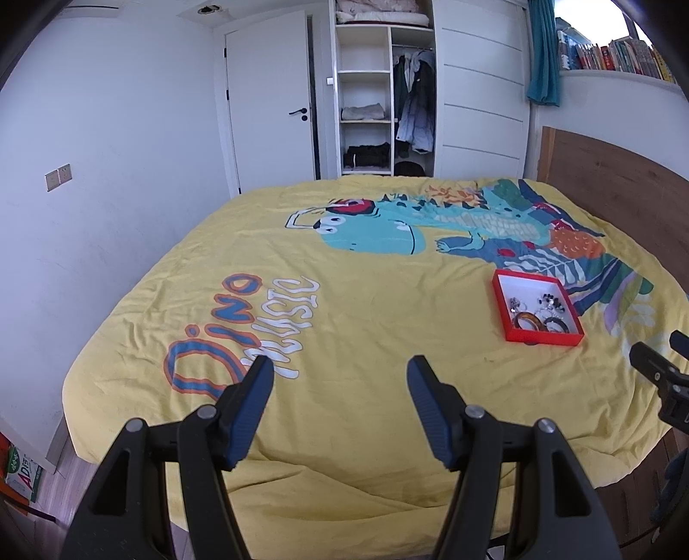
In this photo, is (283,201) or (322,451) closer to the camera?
(322,451)

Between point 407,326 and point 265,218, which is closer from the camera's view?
point 407,326

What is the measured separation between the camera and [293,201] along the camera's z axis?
1.133 meters

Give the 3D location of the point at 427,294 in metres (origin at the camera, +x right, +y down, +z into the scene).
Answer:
(0.195, 0.010, 0.571)

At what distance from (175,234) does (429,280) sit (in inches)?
73.03

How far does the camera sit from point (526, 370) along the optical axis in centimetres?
38.2

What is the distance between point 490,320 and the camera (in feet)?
1.621

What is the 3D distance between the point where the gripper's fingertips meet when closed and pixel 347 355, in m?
0.329

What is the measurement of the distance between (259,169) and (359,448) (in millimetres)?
2441

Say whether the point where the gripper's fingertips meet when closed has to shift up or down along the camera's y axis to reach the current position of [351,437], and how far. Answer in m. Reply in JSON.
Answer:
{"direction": "down", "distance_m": 0.168}

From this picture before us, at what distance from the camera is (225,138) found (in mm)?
2052

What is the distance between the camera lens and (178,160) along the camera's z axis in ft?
5.158

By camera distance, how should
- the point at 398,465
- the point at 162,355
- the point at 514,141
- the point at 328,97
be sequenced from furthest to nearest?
the point at 328,97
the point at 514,141
the point at 162,355
the point at 398,465

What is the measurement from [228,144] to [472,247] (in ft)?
7.779

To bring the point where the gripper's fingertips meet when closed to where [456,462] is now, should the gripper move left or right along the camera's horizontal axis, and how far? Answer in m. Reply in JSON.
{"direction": "right", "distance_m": 0.038}

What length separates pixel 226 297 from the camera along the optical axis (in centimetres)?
58.5

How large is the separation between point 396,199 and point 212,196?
1.834 m

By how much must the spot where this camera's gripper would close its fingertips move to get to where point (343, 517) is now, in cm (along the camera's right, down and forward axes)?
(0.4, 23.5, 9.8)

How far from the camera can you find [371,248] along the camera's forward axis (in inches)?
29.22

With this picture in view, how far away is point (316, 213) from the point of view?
38.93 inches

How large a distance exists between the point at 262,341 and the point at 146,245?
1.525 meters

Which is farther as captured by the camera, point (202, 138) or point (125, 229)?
point (202, 138)

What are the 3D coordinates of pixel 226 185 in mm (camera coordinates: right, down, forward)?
(-1143, -1046, 2317)

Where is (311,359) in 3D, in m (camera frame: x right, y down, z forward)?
(-0.050, 0.118, 0.438)

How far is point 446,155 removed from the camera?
1.526 m

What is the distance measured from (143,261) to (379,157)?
1.786m

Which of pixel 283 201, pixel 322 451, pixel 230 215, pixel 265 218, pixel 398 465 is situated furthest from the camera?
pixel 283 201
